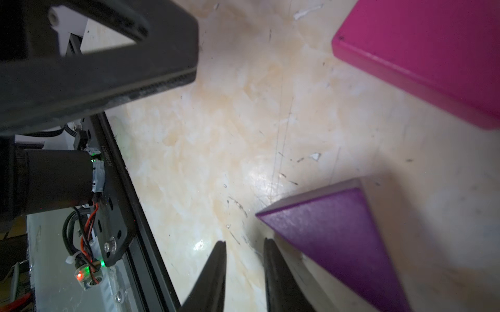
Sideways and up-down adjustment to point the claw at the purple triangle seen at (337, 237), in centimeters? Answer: right by 3.2 cm, then up by 3.7 cm
